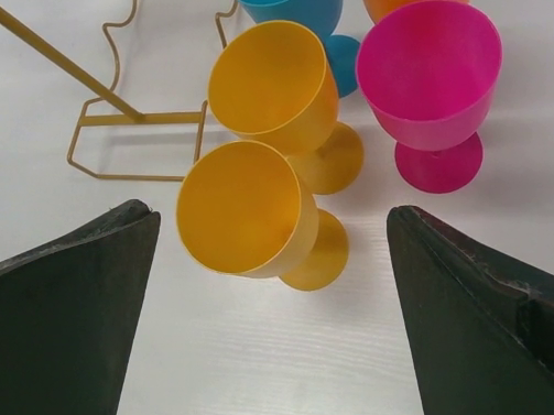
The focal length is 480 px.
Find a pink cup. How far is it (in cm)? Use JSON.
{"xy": [428, 59], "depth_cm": 33.2}
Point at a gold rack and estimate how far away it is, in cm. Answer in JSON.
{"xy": [11, 23], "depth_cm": 33.7}
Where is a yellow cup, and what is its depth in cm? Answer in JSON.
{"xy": [257, 232], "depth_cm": 35.9}
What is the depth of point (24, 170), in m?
0.583
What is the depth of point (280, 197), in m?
0.357
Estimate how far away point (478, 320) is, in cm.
8.4
